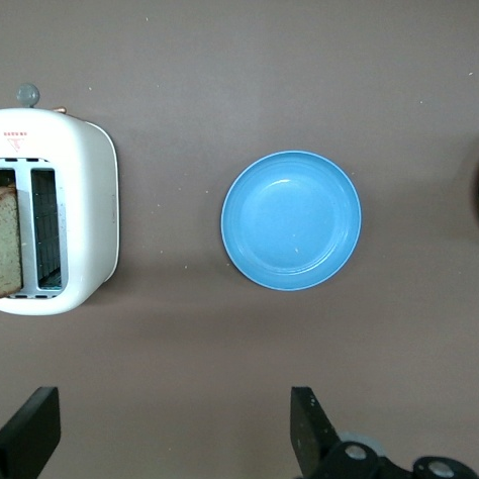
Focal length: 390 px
Horizontal move in the image needed to bring the toaster at (x=58, y=157) to the blue plate at (x=291, y=219): right.
Gripper direction (vertical, image) to get closer to the blue plate at (x=291, y=219): up.
